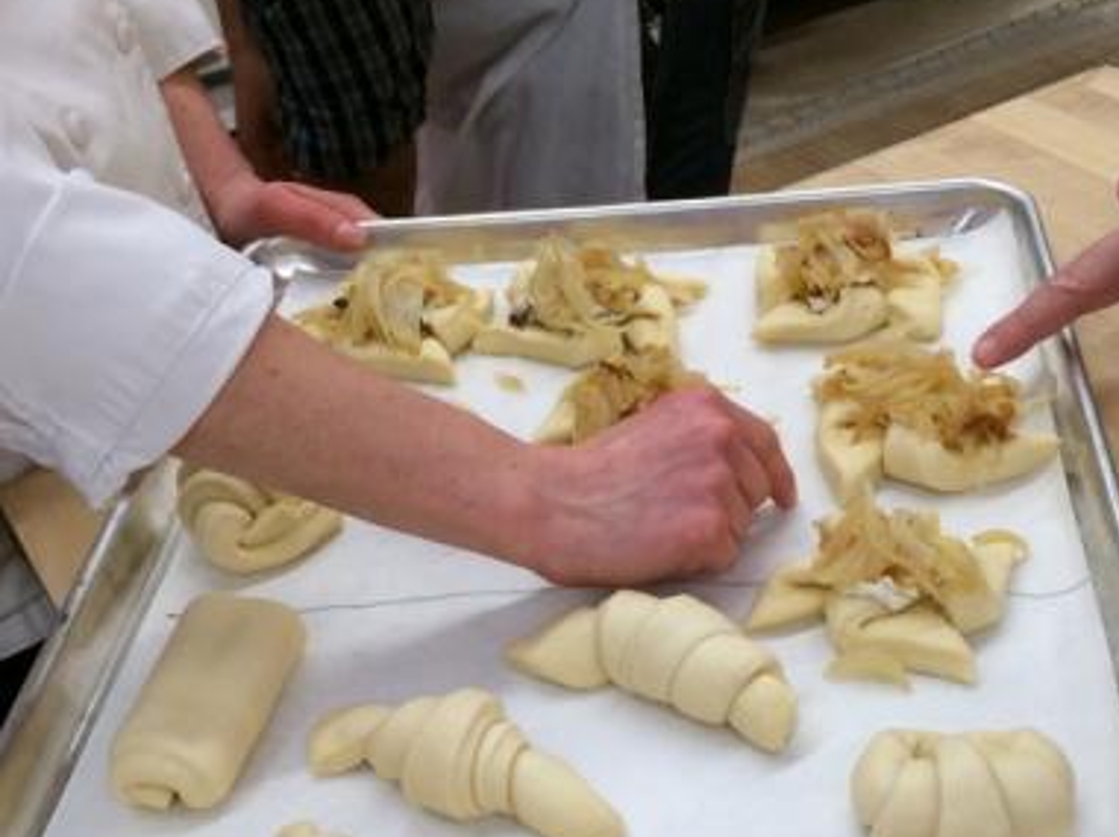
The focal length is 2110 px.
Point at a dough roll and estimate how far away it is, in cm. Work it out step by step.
Position in the image: (207, 703)
Edges: (142, 806), (268, 600)
Size in the image = √((268 − 142)² + (806 − 600)²) = 241 px
Physical size ≈ 10.1 cm
Distance from the camera = focal length × physical size ÷ size in the image = 2110 × 10.1 ÷ 241 = 88.4 cm
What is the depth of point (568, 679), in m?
0.902
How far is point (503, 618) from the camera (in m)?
0.947
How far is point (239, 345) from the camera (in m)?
0.835
